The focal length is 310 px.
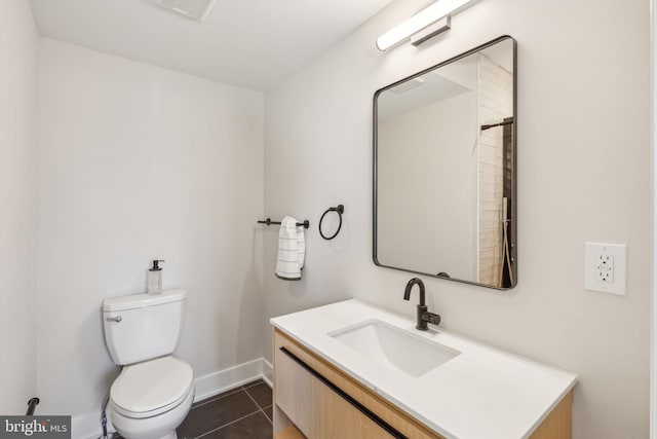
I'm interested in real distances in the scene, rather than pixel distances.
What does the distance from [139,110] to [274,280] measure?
4.88ft

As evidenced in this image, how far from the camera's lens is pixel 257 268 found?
101 inches

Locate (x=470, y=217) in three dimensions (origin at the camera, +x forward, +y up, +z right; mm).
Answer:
(1204, 8, 546)

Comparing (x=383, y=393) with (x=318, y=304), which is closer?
(x=383, y=393)

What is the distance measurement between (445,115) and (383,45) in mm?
456

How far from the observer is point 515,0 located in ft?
3.45

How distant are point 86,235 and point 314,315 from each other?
4.94 feet

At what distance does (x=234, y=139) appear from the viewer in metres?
2.44

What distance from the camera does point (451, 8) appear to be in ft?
3.88

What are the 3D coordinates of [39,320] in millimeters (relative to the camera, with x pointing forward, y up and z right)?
(1766, -567, -1629)

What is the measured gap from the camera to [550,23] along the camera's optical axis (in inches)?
38.3

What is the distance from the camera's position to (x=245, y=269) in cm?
250

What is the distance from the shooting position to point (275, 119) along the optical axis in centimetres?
244

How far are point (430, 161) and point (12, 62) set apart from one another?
168 centimetres

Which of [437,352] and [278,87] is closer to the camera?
[437,352]

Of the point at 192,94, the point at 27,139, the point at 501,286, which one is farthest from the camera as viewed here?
the point at 192,94

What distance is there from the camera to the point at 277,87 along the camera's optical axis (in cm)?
243

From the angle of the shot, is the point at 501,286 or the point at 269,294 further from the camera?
the point at 269,294

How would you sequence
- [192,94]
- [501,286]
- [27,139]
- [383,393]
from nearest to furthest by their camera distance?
[383,393], [501,286], [27,139], [192,94]

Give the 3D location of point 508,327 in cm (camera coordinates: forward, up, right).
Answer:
(108, -37, 62)

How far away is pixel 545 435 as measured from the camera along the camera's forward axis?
31.7 inches

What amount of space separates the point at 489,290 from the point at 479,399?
44 cm

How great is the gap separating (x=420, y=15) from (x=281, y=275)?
5.14 ft
